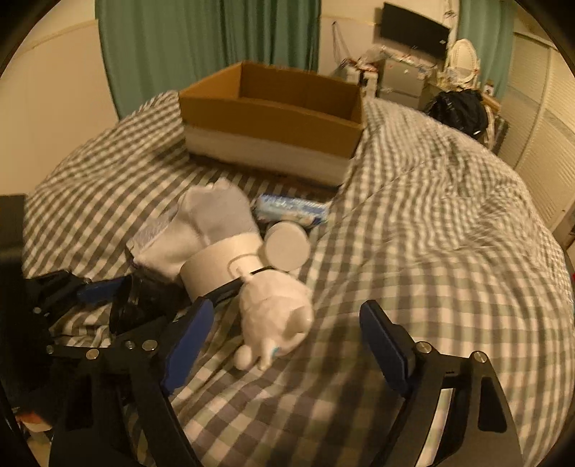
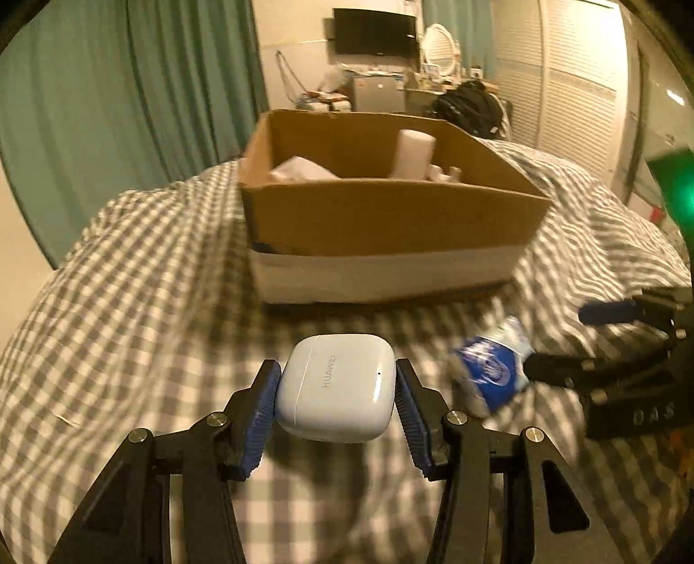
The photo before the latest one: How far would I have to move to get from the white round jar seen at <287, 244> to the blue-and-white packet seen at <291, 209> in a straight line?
2.6 in
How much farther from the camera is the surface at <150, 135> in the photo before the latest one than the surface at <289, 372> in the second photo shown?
8.6 in
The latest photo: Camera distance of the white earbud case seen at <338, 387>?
3.8 in
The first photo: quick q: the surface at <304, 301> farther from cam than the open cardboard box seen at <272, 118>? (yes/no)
no
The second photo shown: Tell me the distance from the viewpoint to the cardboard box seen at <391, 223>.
5.8 in
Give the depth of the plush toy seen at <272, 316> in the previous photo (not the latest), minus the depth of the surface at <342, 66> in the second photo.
-60.7 in
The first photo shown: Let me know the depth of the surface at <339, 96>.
12.4 in
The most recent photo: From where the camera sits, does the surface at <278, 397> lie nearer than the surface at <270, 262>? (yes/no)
yes
